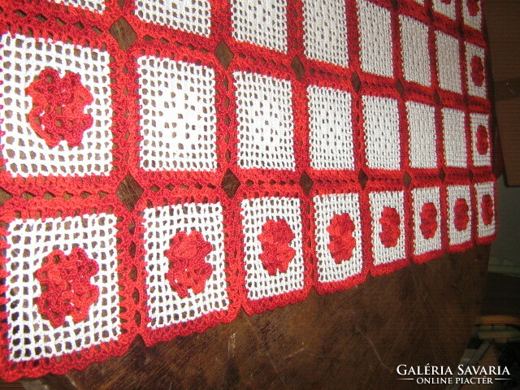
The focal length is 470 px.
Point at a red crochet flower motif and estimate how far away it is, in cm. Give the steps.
Location: (59, 107)
Endpoints: (50, 68), (69, 145)
Apparent size = sqrt((69 - 50)^2 + (145 - 68)^2) = 79 px
Physical size ≈ 4.2 cm
Distance = focal length * physical size / apparent size = 470 * 4.2 / 79 = 25.0 cm
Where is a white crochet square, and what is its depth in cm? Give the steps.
Location: (29, 288)
Endpoints: (45, 356), (73, 218)
Apparent size = sqrt((73 - 45)^2 + (356 - 218)^2) = 141 px
Physical size ≈ 7.4 cm
Distance = focal length * physical size / apparent size = 470 * 7.4 / 141 = 24.7 cm
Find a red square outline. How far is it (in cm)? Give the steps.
Location: (229, 260)
Endpoints: (184, 335), (187, 188)
Apparent size = sqrt((187 - 184)^2 + (335 - 188)^2) = 147 px
Physical size ≈ 8.8 cm
Distance = focal length * physical size / apparent size = 470 * 8.8 / 147 = 28.1 cm
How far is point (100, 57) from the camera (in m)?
0.262
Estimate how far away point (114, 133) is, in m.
0.264
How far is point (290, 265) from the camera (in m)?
0.324
